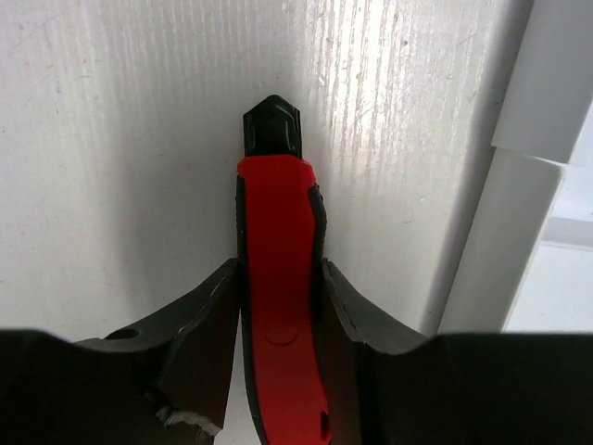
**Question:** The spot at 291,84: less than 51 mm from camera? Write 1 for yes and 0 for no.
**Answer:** 0

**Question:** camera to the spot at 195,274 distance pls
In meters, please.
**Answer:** 0.150 m

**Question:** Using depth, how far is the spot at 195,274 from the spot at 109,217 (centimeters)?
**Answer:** 4.0 cm

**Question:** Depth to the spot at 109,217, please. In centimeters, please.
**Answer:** 14.1 cm

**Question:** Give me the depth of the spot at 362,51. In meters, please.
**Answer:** 0.123 m

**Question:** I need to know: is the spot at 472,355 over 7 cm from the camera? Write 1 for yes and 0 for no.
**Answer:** 0

